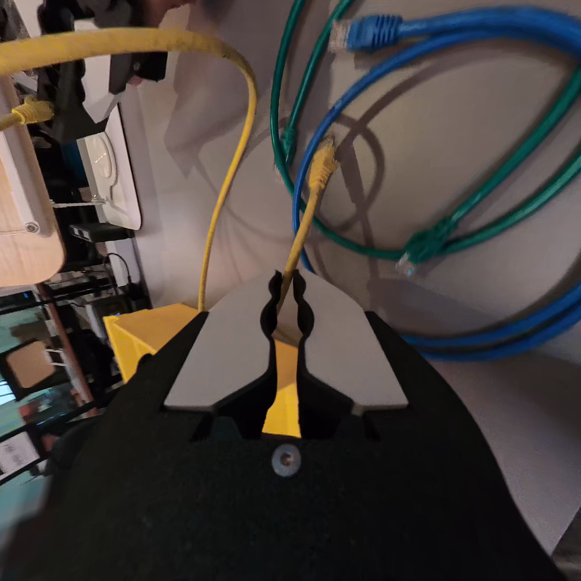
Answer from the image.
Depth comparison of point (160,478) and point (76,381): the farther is point (76,381).
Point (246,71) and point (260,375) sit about 18.7 centimetres from each other.
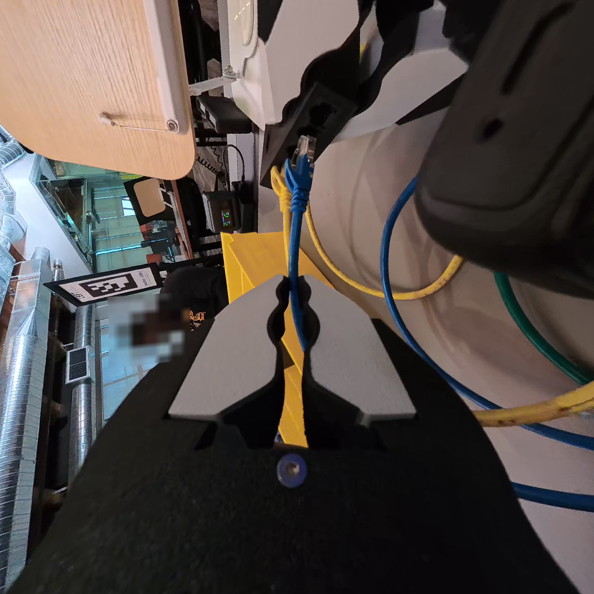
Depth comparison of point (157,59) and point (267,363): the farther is point (157,59).
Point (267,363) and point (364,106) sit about 13.0 centimetres from each other.
